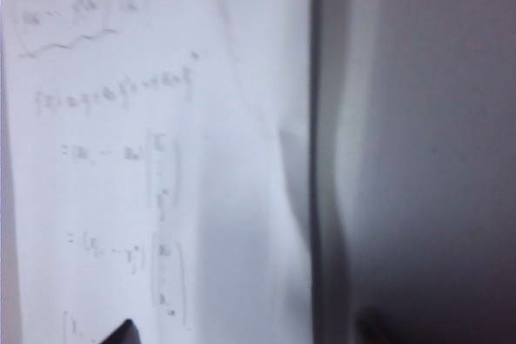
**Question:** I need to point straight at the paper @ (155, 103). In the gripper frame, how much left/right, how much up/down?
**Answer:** left by 1.6 inches / up by 1.0 inches

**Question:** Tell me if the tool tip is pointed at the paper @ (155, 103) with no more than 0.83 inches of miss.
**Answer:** no

